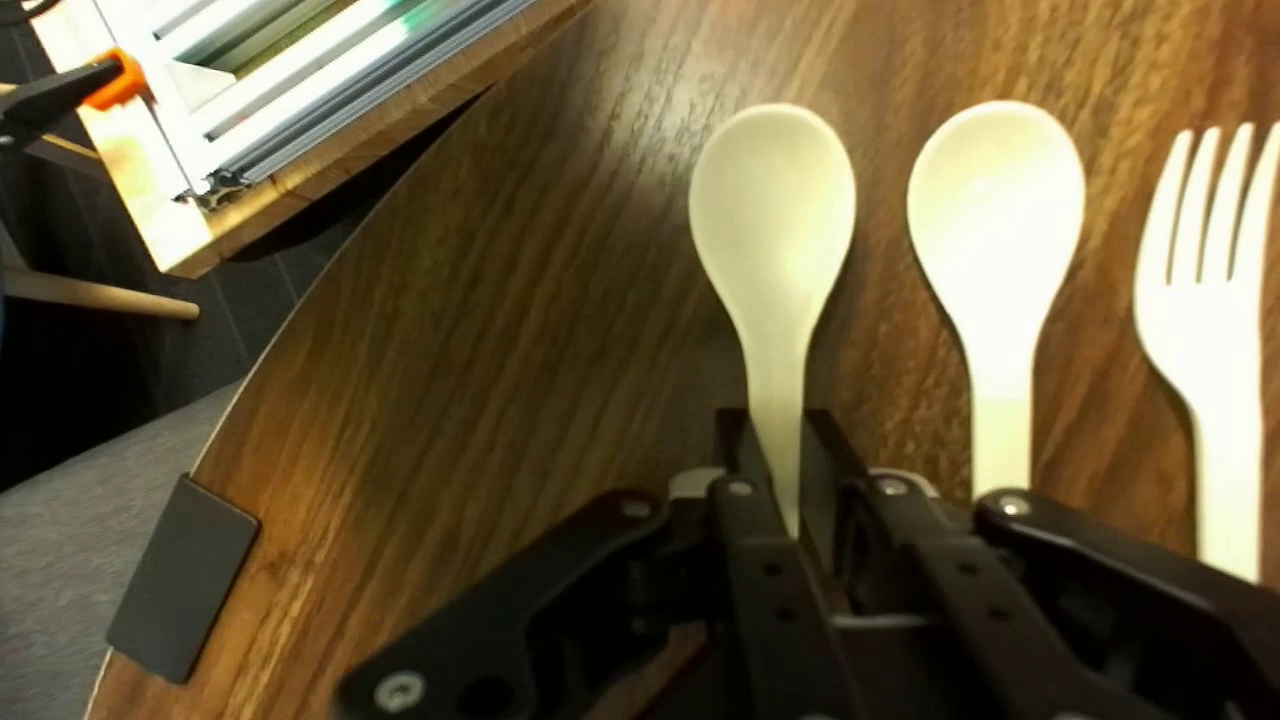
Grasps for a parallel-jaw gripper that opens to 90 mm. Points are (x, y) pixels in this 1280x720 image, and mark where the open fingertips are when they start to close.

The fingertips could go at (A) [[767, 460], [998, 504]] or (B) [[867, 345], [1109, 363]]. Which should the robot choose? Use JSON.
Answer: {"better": "B", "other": "slips"}

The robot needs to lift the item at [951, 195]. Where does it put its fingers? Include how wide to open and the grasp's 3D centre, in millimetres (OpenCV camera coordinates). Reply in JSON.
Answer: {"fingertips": [[863, 256], [1115, 244]], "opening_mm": 56, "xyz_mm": [80, -27, 171]}

